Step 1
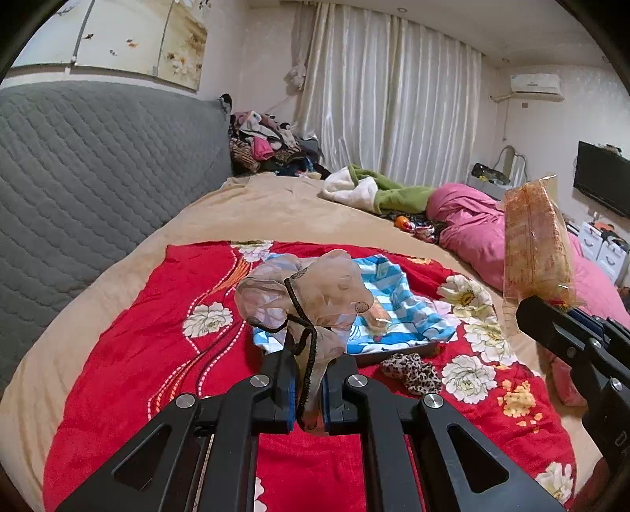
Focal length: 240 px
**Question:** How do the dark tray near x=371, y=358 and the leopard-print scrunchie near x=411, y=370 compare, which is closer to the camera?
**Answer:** the leopard-print scrunchie

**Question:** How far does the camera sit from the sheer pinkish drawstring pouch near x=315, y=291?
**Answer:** around 104 millimetres

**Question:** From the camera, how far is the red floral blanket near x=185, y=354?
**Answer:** around 321 millimetres

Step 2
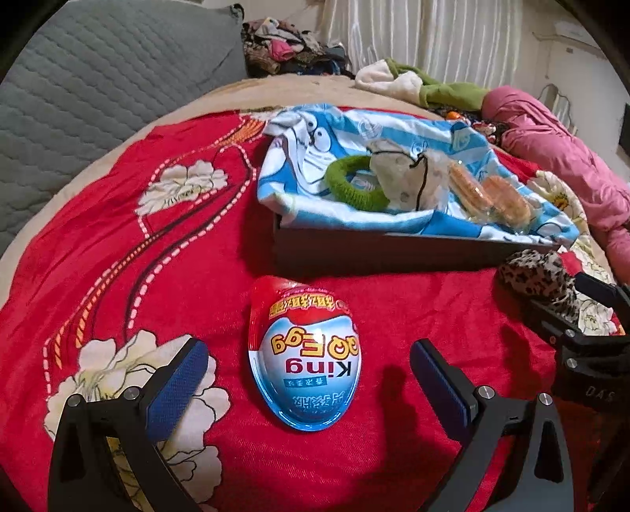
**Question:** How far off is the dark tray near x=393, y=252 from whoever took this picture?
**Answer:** around 150 millimetres

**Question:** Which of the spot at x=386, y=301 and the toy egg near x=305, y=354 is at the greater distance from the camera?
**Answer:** the spot at x=386, y=301

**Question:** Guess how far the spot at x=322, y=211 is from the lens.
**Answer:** around 129 millimetres

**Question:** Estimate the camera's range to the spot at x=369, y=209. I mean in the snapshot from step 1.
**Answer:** around 1076 millimetres

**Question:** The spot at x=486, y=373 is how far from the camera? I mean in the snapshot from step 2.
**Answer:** around 107 millimetres

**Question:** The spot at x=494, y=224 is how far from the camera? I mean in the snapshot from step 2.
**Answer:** around 212 millimetres

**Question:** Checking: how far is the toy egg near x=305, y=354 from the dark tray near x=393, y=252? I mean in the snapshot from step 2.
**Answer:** around 95 millimetres

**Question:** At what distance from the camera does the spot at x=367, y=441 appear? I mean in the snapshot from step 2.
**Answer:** around 88 millimetres

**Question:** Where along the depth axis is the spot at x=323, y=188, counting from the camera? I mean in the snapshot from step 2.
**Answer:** around 226 millimetres

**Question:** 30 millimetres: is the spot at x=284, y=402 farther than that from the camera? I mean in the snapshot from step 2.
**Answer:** yep

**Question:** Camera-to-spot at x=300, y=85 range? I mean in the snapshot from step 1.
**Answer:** around 2058 millimetres

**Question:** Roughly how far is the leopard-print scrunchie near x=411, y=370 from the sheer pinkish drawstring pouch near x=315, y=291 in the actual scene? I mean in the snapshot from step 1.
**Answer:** around 279 millimetres

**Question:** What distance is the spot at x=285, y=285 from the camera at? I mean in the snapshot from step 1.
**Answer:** around 113 millimetres

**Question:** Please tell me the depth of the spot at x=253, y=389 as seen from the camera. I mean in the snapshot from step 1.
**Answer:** around 75 millimetres

